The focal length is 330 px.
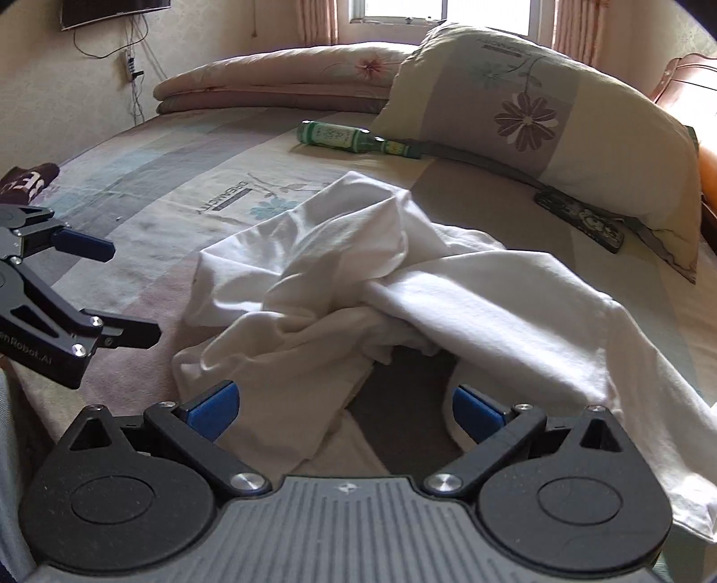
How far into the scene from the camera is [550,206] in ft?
1.404

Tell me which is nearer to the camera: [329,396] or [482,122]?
[329,396]

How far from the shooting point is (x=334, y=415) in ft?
0.644

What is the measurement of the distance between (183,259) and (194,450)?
32.4cm

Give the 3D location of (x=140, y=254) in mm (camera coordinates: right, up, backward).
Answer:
(-253, 66, -350)

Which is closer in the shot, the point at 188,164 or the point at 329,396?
the point at 329,396

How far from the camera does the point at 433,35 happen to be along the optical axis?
53.1 cm

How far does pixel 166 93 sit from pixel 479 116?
1.291m

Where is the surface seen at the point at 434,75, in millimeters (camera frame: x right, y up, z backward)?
(159, 425, -487)

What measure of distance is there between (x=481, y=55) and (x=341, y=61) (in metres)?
0.408

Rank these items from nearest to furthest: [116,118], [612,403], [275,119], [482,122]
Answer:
[612,403] < [482,122] < [275,119] < [116,118]

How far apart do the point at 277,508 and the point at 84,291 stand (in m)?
0.396

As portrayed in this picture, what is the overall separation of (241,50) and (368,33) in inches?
38.79

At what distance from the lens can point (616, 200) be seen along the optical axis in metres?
0.393

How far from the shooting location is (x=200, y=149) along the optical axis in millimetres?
632

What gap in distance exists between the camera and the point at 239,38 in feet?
6.045

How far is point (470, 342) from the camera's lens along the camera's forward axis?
18.3 centimetres

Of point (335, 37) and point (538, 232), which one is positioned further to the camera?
point (335, 37)

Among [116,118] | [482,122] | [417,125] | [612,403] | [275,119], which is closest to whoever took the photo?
[612,403]

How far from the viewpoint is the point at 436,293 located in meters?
0.219

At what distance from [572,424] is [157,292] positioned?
0.346m

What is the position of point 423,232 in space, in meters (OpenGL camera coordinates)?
(0.064, 0.063, -0.270)

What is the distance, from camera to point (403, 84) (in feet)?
1.761
